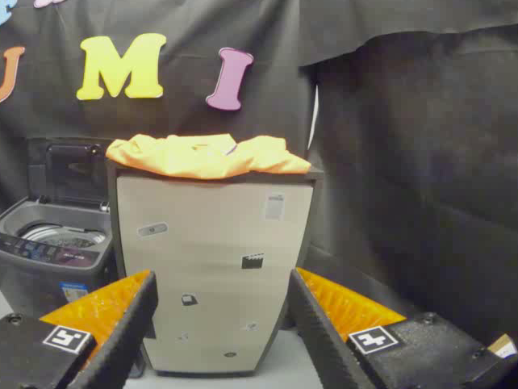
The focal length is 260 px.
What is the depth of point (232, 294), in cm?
49.7
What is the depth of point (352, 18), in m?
0.58
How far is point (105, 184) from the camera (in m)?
0.70
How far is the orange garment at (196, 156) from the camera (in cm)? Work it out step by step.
Real span ≈ 32.1 cm
Edge pixels: (107, 156), (298, 156)
Span in the image = 298 - 107 = 191 px
Depth = focal length · real span / span in the image = 260 · 32.1 / 191 = 43.7 cm
